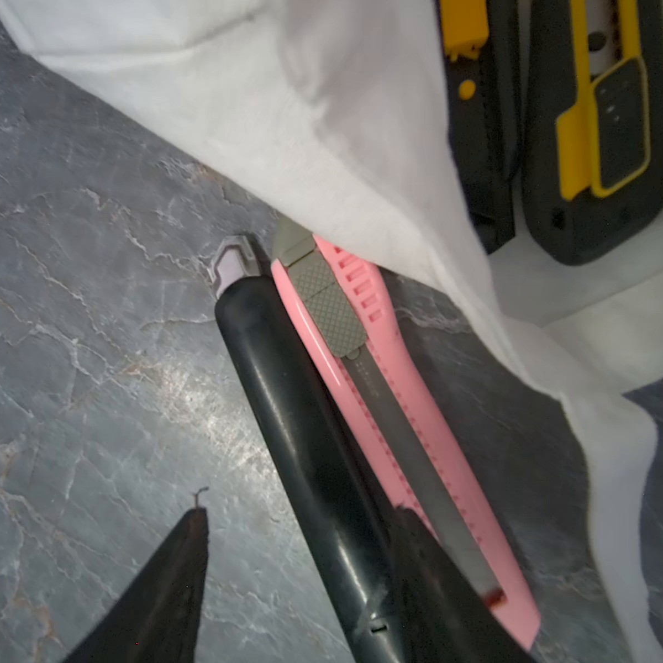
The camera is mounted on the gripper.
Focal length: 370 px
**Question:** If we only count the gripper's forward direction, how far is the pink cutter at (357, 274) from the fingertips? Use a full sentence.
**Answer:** Along the gripper's pointing direction, the pink cutter at (357, 274) lies ahead of the fingertips by 0.056 m.

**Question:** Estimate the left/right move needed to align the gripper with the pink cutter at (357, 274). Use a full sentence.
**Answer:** The off-center distance of the pink cutter at (357, 274) from the gripper centerline is 0.020 m to the right.

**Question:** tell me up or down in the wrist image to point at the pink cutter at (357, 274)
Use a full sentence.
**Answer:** Per the wrist feed, pointing the jaws at the pink cutter at (357, 274) needs a move up.

